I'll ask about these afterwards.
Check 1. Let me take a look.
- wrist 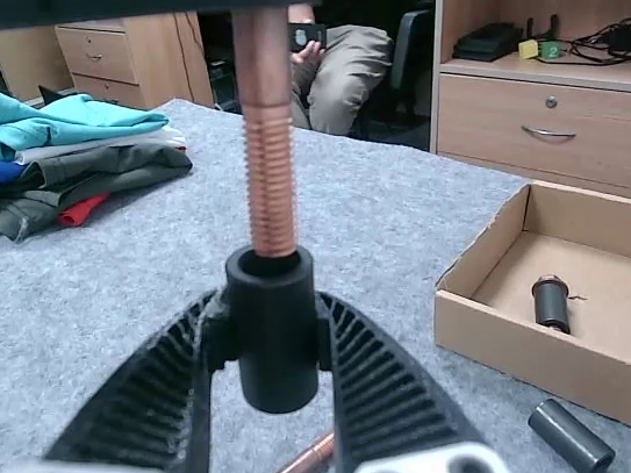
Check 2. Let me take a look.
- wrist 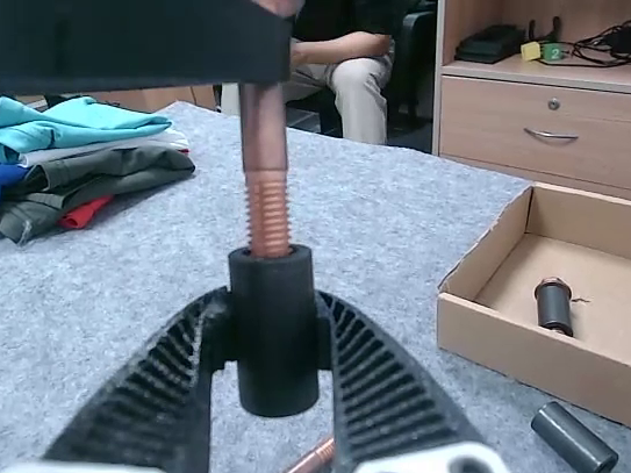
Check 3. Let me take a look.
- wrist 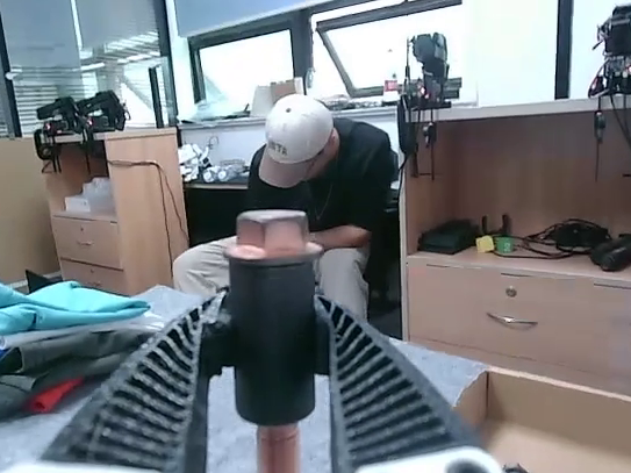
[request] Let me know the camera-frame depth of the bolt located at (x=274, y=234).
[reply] 116 mm.
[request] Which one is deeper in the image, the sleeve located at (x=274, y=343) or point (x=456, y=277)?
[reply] Point (x=456, y=277).
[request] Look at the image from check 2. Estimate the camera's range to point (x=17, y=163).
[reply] 487 mm.
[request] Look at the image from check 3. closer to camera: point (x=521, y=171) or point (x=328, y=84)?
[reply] Point (x=521, y=171).
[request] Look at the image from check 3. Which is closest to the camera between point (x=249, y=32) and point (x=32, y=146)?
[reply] Point (x=32, y=146).
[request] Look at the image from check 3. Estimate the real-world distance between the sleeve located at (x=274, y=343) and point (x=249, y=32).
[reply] 3093 mm.
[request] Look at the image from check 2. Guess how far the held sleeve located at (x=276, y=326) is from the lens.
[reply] 120 mm.
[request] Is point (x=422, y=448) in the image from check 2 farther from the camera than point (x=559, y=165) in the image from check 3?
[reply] No.
